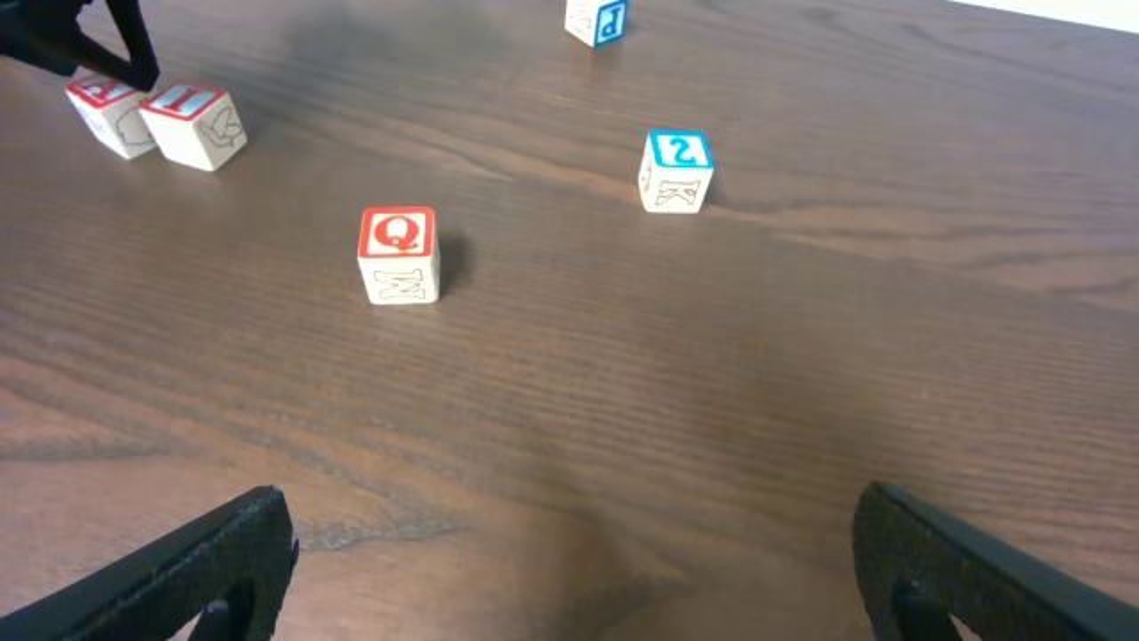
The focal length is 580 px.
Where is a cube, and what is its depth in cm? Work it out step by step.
Location: (191, 118)
Edge pixels: (159, 145), (234, 107)
Span in the image = √((234 − 159)² + (145 − 107)²) = 84 px
True span ≈ 4.2 cm
Depth = focal length × true span ÷ span in the image = 580 × 4.2 ÷ 84 = 29.0 cm
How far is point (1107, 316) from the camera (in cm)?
28.8
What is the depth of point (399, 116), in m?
0.34
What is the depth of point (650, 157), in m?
0.29
